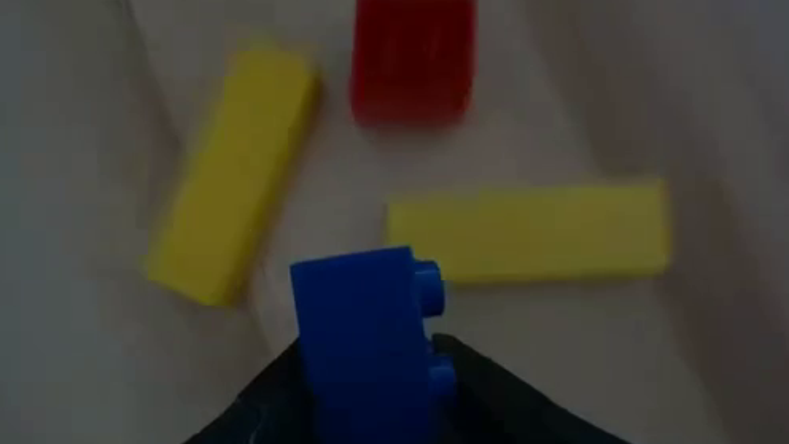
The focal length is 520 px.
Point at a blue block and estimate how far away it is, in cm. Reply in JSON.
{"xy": [366, 293], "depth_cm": 8.7}
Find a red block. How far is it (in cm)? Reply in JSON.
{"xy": [412, 67], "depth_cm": 13.1}
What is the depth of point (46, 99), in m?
0.165
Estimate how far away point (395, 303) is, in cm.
8.6
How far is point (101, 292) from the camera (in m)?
0.159
